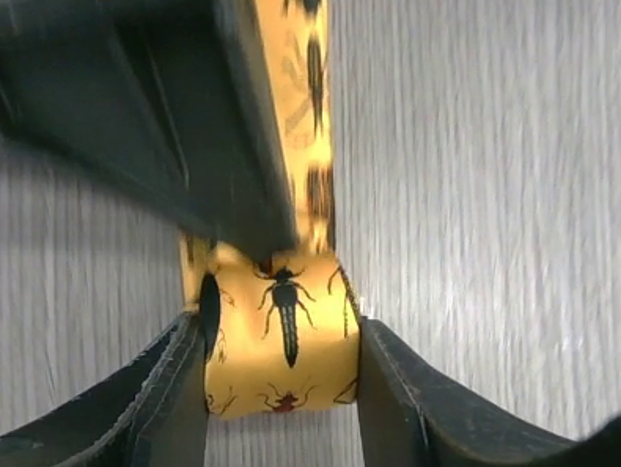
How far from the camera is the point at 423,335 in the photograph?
0.588 ft

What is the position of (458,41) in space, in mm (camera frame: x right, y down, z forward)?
(45, -58, 189)

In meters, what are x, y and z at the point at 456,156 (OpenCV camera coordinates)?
(0.043, -0.023, 0.185)

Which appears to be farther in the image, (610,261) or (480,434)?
(610,261)

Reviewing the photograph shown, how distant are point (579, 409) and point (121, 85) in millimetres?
151

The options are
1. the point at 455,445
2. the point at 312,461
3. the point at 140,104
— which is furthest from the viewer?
the point at 312,461

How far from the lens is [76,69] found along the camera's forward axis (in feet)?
0.40

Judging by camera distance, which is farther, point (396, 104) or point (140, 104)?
point (396, 104)

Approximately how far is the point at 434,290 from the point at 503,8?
0.09m

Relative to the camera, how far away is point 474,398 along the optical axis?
9.3 centimetres

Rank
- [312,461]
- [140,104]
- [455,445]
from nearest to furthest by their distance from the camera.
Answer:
[455,445]
[140,104]
[312,461]

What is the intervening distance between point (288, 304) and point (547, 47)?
117 millimetres

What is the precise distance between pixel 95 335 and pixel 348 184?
0.09 meters

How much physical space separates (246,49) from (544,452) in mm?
84

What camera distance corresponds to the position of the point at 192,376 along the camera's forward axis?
0.11 meters

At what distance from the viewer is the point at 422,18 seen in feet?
0.62

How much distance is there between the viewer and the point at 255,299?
0.463 ft

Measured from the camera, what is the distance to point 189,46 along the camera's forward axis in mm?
113

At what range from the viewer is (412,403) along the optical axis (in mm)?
90

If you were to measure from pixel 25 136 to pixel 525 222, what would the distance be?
0.14 metres

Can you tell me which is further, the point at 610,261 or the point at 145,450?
the point at 610,261

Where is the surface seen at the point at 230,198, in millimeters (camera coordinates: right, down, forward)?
(-18, -7, 135)

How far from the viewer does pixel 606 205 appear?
185 mm
